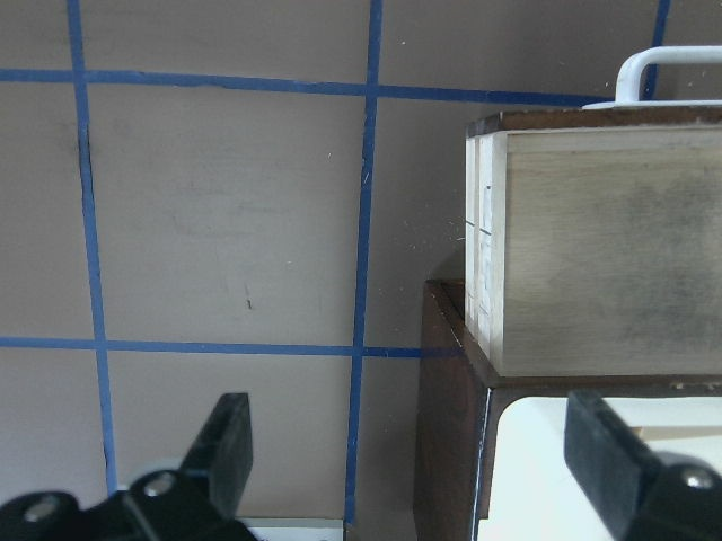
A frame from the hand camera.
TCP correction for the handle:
right 0.164 m, up 0.129 m
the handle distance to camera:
0.295 m
